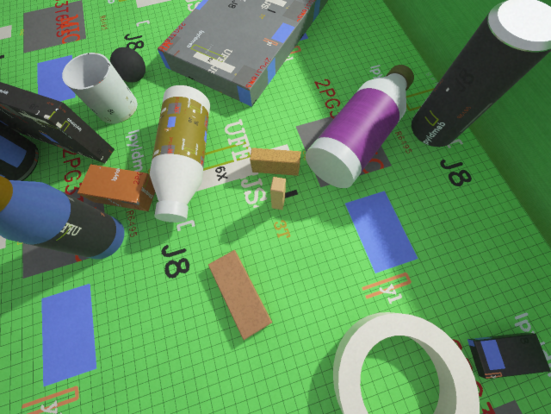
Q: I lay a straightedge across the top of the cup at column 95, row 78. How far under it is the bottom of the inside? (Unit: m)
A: 0.050 m.
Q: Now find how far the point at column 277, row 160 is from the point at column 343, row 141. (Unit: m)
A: 0.068 m.
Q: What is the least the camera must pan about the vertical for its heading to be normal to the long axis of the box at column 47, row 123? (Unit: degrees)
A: 20 degrees.
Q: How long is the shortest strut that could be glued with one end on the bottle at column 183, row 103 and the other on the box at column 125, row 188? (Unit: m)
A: 0.005 m.
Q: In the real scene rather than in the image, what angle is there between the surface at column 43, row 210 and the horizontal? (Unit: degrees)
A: 68 degrees.
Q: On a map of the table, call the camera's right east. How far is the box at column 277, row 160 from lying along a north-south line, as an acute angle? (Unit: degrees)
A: 82 degrees.
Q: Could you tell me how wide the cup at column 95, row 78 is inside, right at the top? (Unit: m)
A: 0.048 m.
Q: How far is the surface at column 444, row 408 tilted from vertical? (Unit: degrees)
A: 0 degrees.
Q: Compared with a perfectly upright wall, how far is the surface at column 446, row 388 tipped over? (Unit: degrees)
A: 0 degrees.
